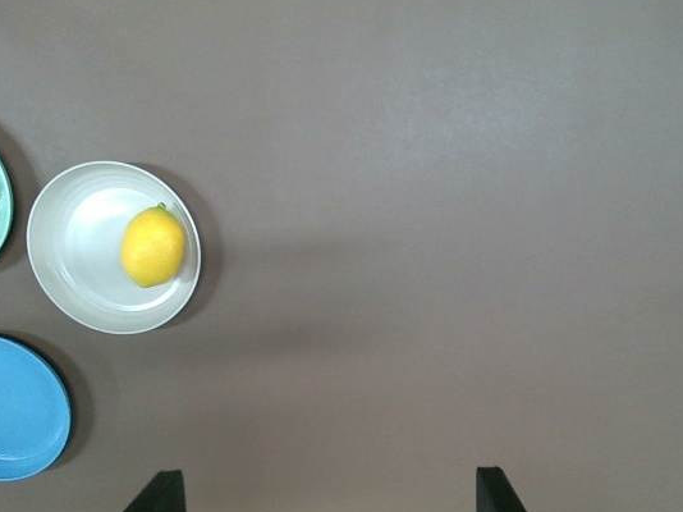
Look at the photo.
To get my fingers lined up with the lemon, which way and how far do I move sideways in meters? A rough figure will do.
Close to 0.21 metres left.

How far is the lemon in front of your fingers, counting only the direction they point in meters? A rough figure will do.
I'd say 0.37 metres.

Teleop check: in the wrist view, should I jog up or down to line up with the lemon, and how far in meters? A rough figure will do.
Nudge it 0.07 metres up.

